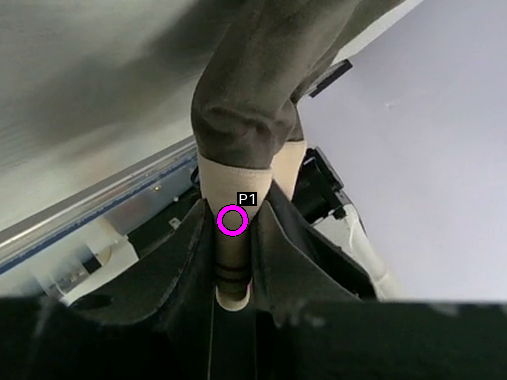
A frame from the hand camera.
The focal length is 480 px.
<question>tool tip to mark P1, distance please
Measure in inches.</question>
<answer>about 0.7 in</answer>
